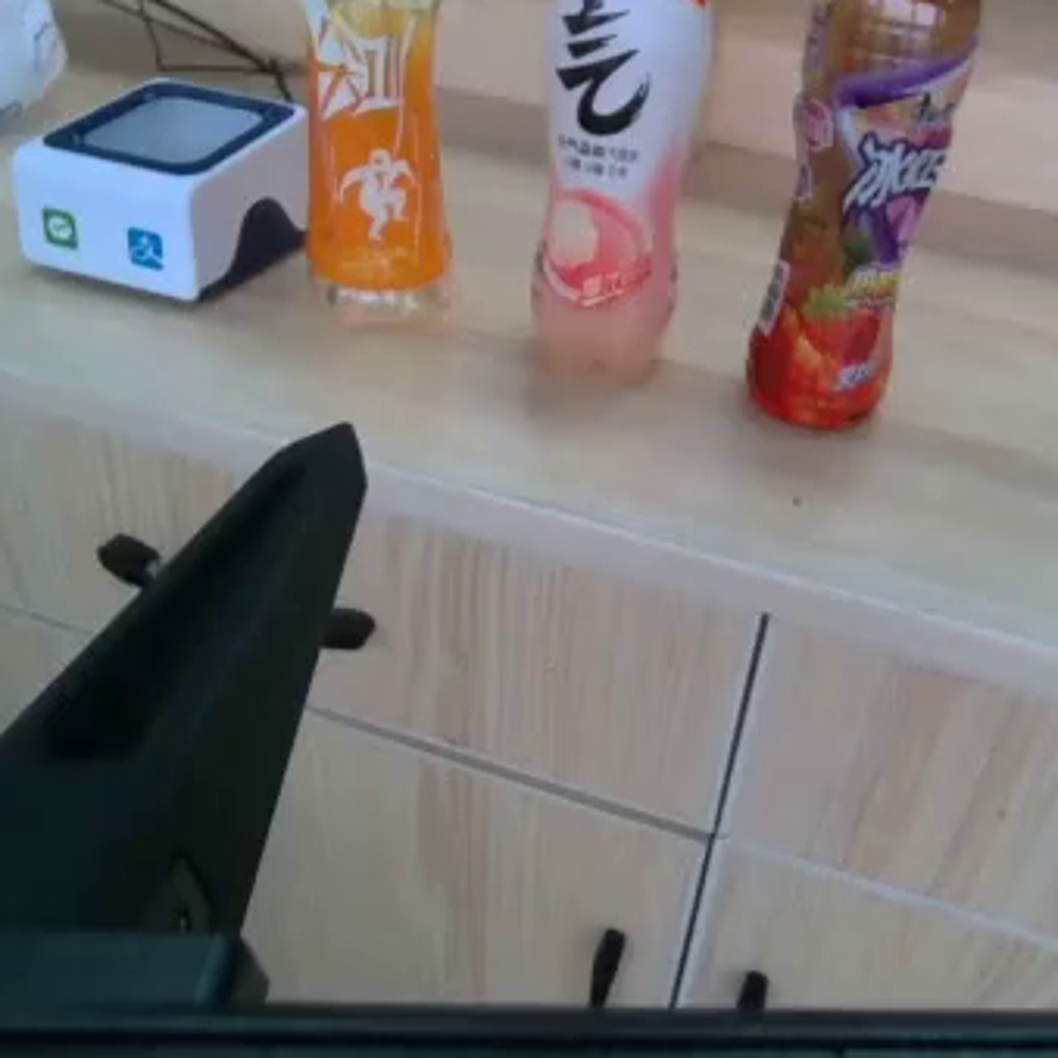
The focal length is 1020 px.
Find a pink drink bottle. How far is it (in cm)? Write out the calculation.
Location: (625, 138)
Opposite edges: (552, 151), (686, 159)
Apparent size = √((686 - 552)² + (159 - 151)²) = 134 px
Physical size ≈ 5.4 cm
Depth = focal length · physical size / apparent size = 1020 · 5.4 / 134 = 41.1 cm
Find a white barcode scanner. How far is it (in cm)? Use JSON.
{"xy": [157, 188], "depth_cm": 45.3}
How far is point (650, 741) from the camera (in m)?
0.427
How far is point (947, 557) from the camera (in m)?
0.403
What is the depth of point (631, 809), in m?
0.458
